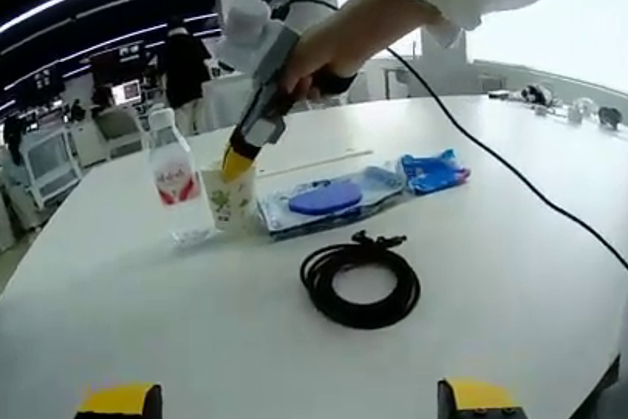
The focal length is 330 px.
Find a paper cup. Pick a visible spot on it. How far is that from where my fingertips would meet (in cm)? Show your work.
Where the fingertips would meet: at (292, 368), depth ≈ 12.4 cm
Paper cup: at (229, 198), depth ≈ 38.8 cm
Forward = object depth - fingertip depth = 38.8 - 12.4 = 26.4 cm
Right of the fingertips ≈ -8.1 cm
Down from the fingertips ≈ -10.4 cm
Straight-line distance = sqrt(forward^2 + right^2 + down^2) = sqrt(26.4^2 + (-8.1)^2 + (-10.4)^2) = 29.5 cm
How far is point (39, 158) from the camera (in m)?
2.149
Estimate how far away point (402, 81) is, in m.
2.865
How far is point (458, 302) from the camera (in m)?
0.267
